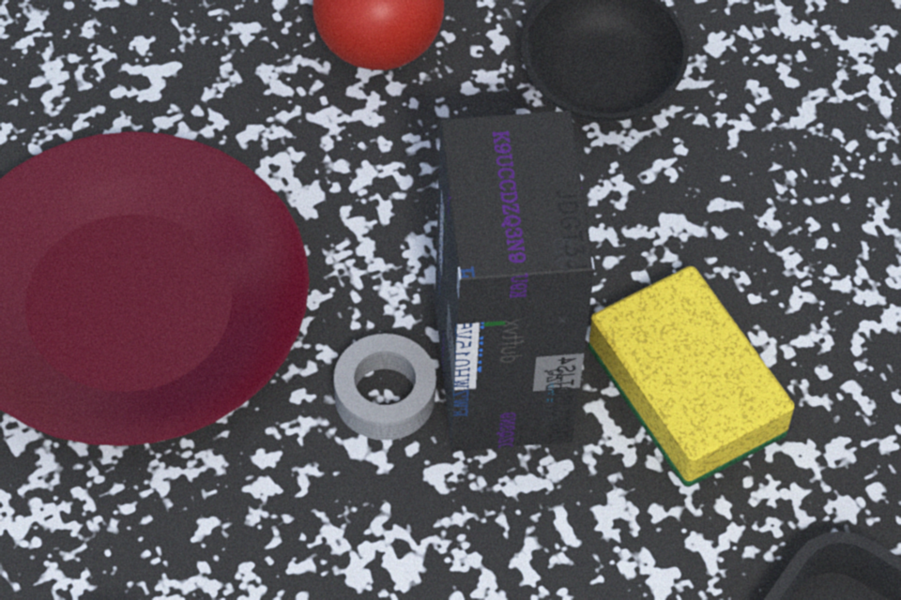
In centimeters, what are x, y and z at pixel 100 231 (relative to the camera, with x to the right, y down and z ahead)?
(-18.8, -3.7, 147.2)

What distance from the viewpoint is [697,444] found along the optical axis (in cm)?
138.1

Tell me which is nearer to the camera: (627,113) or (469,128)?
(469,128)

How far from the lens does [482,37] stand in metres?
1.55

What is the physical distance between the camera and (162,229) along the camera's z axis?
58.02 inches

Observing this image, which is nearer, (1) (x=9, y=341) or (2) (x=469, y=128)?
(2) (x=469, y=128)

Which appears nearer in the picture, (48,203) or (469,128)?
(469,128)

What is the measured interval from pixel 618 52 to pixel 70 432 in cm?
38.3

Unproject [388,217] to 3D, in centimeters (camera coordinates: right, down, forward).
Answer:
(-3.4, -4.4, 148.5)

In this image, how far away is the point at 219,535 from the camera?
1.39 metres

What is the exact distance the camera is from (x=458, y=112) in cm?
152.1

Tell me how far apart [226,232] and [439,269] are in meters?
0.14

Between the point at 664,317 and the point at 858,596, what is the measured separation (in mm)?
174

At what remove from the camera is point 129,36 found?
5.063ft

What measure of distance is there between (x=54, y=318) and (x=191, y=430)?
0.359 ft

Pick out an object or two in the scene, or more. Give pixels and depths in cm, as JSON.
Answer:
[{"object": "sponge", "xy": [690, 376], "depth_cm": 140.1}]

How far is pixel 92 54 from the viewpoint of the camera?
1.54 meters

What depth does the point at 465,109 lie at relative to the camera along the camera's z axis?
1.52 m
